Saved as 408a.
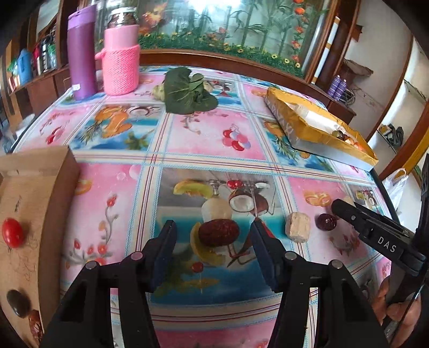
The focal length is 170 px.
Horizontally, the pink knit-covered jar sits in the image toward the left.
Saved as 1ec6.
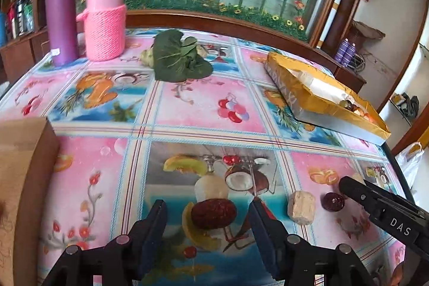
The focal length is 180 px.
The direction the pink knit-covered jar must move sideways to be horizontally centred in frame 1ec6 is right.
